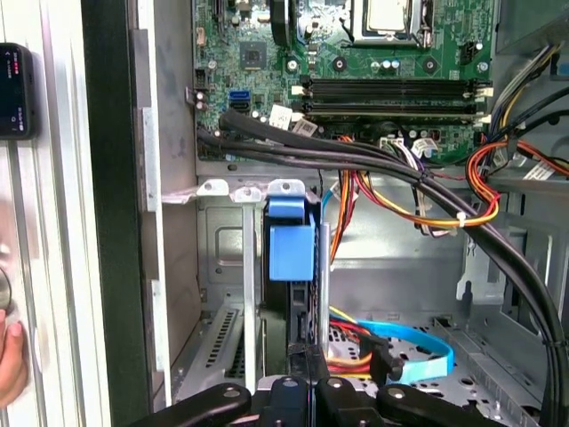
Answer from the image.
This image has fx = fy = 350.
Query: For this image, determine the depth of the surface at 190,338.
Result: About 291 mm
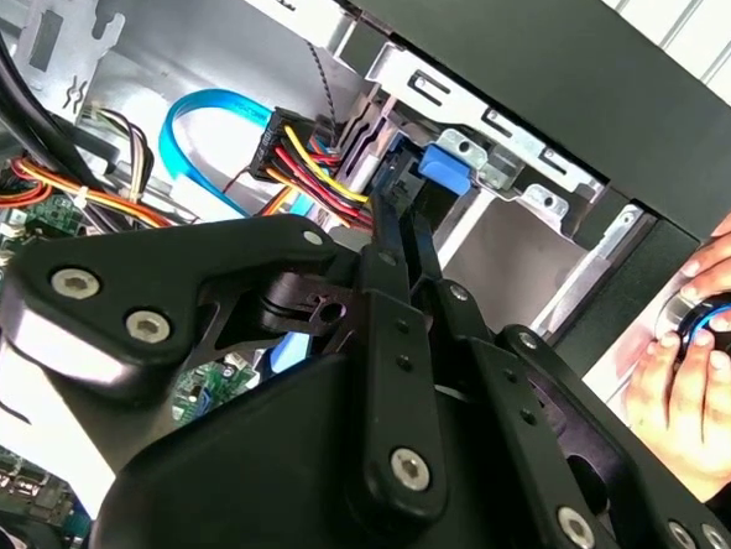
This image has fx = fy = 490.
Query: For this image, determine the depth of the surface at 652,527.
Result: About 79 mm
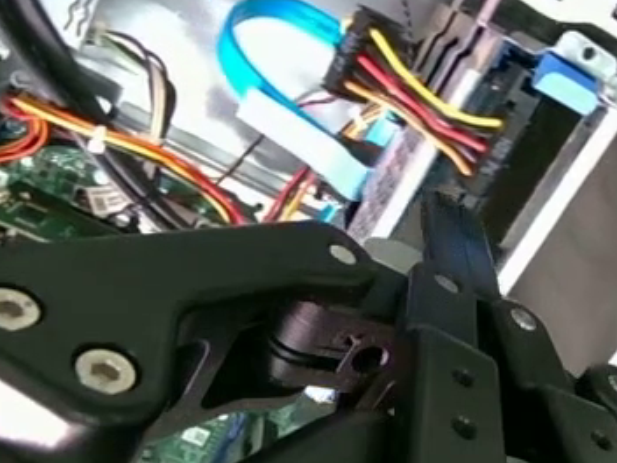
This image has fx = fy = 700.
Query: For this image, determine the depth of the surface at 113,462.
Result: About 71 mm
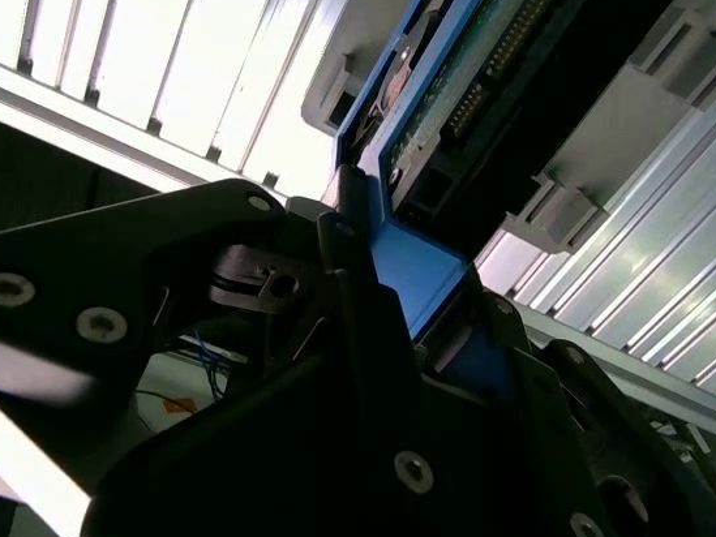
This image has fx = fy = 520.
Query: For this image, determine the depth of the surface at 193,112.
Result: About 318 mm
